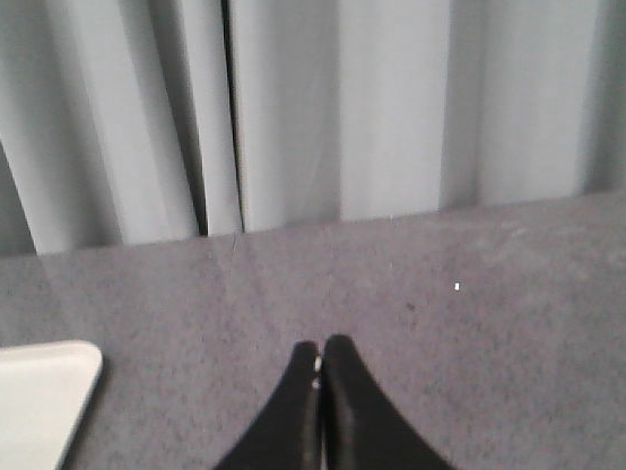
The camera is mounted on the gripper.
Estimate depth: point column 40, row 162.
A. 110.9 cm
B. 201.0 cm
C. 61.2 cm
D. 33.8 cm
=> C
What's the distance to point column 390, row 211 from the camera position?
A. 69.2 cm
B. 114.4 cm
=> A
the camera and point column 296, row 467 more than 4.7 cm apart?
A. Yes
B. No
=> A
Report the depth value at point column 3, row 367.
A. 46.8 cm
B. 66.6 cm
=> A
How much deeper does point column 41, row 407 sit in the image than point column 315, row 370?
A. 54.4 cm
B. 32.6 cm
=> B
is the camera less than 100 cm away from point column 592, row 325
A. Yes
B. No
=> A
